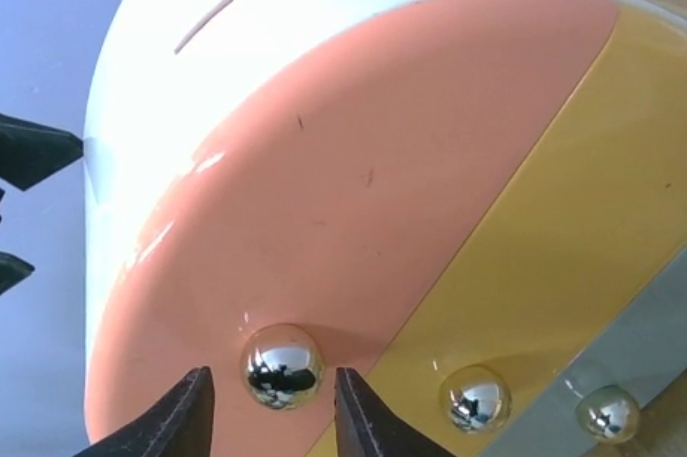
### From this photo, how wide is the shiny round knob at (281, 365)? (in cm) Answer in JSON.
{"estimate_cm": 2.2}

### Estimate depth: the shiny round knob at (281, 365). (in cm) Answer in JSON.
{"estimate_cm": 16.4}

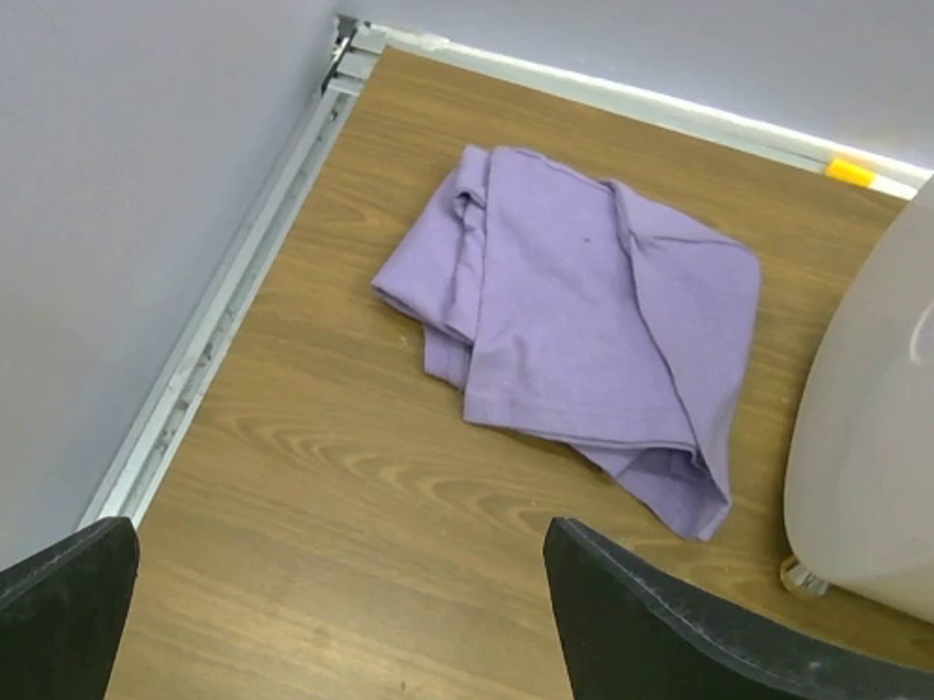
### From this photo, how wide is the purple cloth at (586, 313)? (in cm) Answer in JSON.
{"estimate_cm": 20.9}

### Estimate depth: the purple cloth at (586, 313). (in cm) Answer in JSON.
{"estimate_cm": 41.6}

